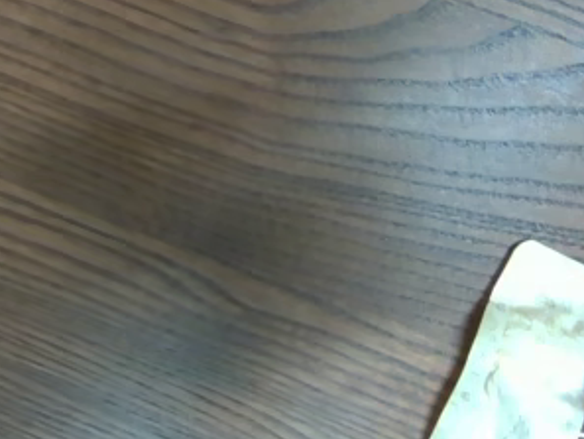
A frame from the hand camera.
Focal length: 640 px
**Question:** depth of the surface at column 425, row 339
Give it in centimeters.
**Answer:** 25.5 centimetres

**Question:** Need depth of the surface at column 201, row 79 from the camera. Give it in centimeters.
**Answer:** 24.1 centimetres

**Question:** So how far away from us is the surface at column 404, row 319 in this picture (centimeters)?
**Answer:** 25.4 centimetres

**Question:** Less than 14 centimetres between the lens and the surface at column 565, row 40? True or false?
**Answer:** False

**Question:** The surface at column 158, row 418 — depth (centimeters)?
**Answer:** 26.6 centimetres

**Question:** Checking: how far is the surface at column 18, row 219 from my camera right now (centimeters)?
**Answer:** 25.3 centimetres

